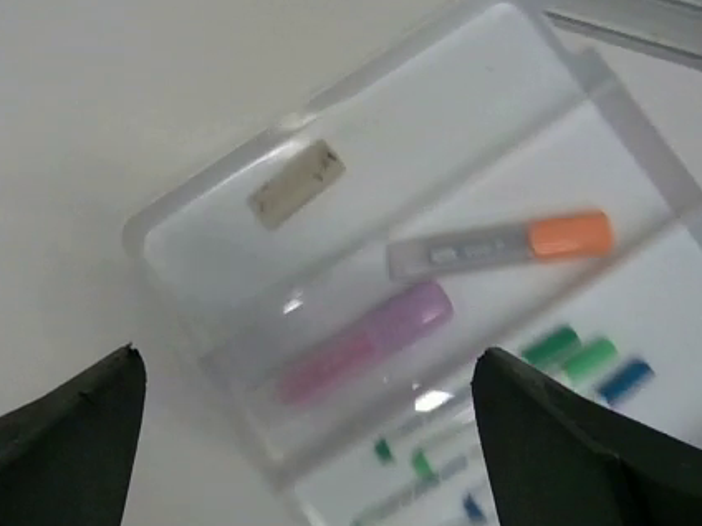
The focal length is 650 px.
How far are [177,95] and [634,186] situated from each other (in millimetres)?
263

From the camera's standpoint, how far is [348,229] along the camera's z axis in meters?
0.363

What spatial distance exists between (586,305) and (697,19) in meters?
0.184

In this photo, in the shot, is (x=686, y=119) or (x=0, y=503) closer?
(x=0, y=503)

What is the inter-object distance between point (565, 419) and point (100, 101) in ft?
1.138

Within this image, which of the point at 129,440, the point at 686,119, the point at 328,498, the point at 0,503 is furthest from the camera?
the point at 686,119

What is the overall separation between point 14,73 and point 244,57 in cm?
13.7

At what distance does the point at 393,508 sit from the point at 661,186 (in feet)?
0.744

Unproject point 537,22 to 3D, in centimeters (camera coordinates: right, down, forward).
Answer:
(10.5, -13.6, 37.1)

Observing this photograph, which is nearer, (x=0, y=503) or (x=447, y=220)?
(x=0, y=503)

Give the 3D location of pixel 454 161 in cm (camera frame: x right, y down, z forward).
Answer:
(5.7, -5.7, 36.7)

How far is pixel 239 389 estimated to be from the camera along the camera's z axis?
35.4 centimetres

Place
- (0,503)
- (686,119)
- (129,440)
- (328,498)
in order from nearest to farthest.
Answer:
(0,503), (129,440), (328,498), (686,119)

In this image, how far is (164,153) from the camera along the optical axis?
0.370 meters

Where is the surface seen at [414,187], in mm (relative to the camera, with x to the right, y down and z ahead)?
(35, -42, 366)

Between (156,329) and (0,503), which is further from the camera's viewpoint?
(156,329)

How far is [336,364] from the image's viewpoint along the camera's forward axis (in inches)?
13.94

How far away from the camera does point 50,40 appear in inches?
14.83

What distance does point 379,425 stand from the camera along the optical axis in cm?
35.0

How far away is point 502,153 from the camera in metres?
0.368

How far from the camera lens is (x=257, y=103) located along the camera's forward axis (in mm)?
373

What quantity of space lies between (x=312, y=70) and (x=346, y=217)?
0.089m

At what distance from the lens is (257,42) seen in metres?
0.377
